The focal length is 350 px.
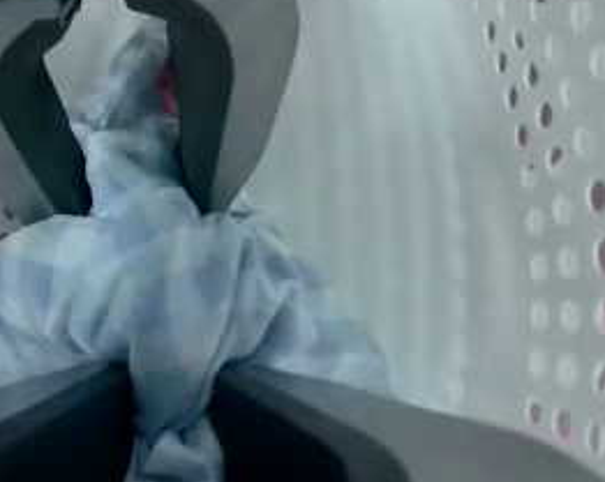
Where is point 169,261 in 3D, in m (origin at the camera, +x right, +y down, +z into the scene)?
(-0.037, 0.007, 0.094)

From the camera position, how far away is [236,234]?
0.111m

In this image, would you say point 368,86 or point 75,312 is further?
point 368,86

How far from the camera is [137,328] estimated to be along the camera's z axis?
0.090 metres

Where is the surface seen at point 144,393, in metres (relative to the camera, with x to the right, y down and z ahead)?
(-0.042, 0.046, 0.091)

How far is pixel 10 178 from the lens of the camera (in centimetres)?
6.9

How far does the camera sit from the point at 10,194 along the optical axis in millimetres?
73

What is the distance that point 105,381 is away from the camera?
0.080m

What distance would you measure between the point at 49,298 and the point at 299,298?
0.080 meters

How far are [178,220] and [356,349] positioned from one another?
7.8cm

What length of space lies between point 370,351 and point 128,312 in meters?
0.086

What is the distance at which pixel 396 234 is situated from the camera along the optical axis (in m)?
0.216

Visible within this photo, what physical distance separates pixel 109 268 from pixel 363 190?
167 mm

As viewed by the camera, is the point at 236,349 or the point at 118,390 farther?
the point at 236,349

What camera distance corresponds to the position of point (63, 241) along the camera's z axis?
87 millimetres

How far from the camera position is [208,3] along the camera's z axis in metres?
0.060

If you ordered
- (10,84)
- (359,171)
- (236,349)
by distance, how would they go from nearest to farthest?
1. (10,84)
2. (236,349)
3. (359,171)

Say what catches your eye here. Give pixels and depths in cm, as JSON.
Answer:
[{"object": "checked cloth", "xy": [185, 287], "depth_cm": 9.6}]
